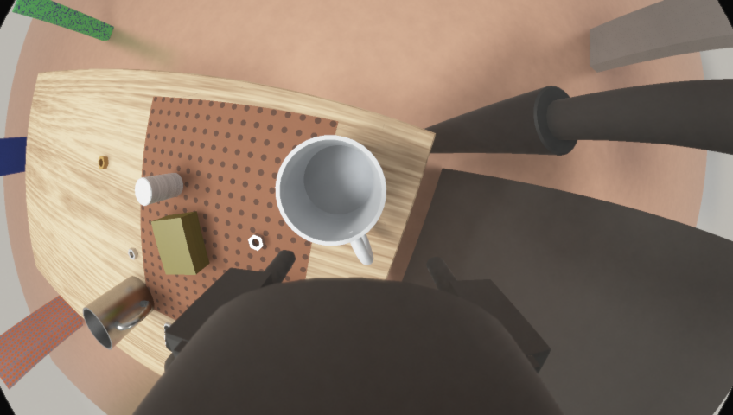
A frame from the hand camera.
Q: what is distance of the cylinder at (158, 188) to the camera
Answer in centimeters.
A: 20.7 centimeters
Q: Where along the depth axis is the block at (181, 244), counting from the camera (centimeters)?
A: 23.4 centimeters
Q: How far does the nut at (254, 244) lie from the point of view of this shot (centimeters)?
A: 27.0 centimeters
